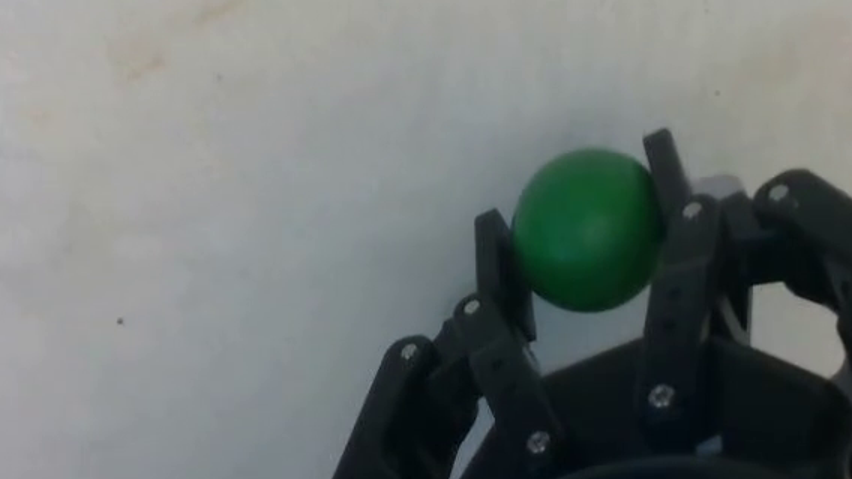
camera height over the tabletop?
30.1 centimetres.
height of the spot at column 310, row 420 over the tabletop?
0.0 centimetres.
